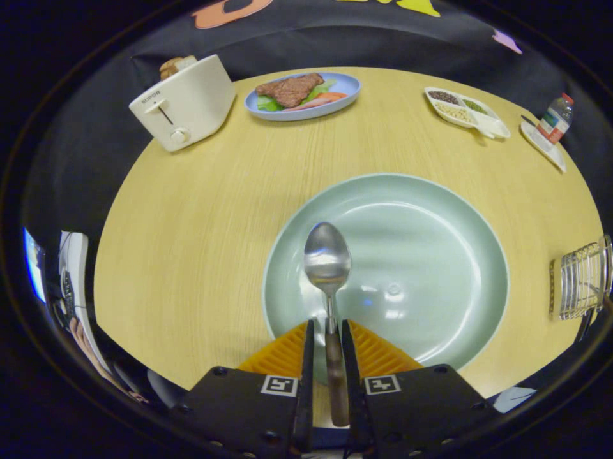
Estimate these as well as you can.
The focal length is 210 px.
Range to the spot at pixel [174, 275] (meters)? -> 0.190
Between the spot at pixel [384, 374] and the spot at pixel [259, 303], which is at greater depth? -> spot at pixel [259, 303]
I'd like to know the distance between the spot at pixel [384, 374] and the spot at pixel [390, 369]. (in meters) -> 0.006
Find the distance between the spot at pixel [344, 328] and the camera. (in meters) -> 0.121
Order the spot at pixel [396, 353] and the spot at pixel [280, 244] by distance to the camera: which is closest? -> spot at pixel [396, 353]
